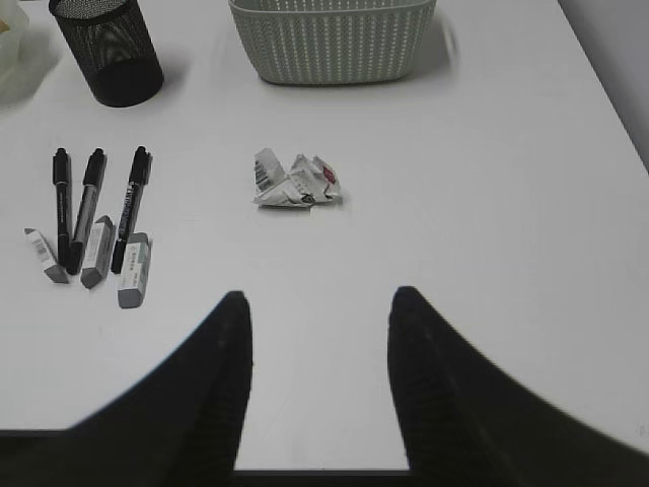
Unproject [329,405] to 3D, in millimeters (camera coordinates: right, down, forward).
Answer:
(2, 115, 319)

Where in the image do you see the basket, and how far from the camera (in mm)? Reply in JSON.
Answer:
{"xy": [335, 42], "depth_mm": 461}

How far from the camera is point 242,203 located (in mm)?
423

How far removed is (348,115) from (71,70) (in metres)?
0.312

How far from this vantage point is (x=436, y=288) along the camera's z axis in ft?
1.195

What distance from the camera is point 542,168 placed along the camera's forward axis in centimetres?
42.6

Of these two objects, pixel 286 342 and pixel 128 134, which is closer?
pixel 286 342

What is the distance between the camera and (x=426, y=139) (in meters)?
0.456

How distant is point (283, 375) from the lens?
1.090 feet

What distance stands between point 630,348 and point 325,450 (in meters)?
0.210

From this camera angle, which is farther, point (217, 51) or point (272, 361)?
point (217, 51)

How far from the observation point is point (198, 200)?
1.404 feet

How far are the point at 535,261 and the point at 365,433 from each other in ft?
0.586

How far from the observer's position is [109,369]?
0.342m

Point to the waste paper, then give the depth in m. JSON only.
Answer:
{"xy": [296, 182], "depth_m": 0.413}

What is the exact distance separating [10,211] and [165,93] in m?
0.183

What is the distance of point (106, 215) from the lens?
0.407 meters

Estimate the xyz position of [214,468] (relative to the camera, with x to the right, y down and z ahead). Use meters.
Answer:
(-0.019, 0.041, 0.084)

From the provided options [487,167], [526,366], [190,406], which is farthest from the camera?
[487,167]
